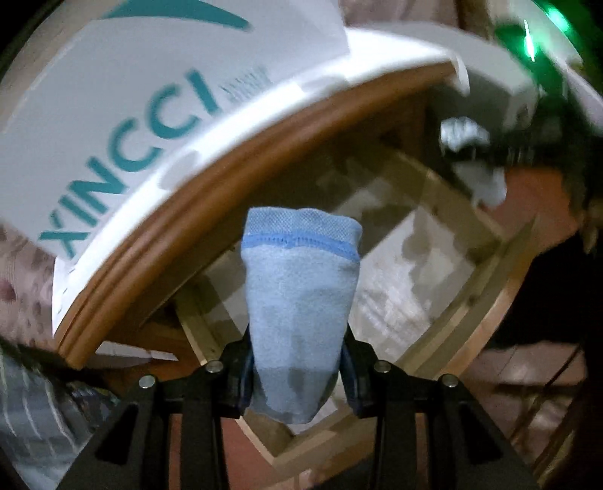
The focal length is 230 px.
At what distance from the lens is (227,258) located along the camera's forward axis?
34.5 centimetres

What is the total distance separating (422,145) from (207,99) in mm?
264

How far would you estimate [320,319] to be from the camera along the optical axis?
0.091 m

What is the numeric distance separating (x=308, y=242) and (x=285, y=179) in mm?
88

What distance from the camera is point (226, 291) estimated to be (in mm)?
324

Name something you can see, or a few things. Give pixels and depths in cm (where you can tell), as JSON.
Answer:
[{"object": "folded blue underwear", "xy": [299, 313], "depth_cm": 8.9}, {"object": "open wooden drawer", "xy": [470, 320]}]

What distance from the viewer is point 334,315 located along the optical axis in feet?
0.305

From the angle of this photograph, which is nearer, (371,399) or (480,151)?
(371,399)

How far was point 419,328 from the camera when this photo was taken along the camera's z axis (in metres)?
0.243

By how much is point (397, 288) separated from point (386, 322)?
4.5 cm

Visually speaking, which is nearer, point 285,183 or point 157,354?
point 285,183

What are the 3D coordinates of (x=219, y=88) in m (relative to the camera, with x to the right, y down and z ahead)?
(-0.048, -0.103, 0.107)

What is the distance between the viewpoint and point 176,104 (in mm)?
100

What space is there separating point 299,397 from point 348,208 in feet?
0.934

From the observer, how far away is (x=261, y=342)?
9.0 cm

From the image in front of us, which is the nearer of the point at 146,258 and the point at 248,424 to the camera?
the point at 146,258

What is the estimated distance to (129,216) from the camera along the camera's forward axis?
10.2 centimetres

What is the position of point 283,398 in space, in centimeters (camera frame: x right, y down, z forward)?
(-0.7, 6.3, 9.1)
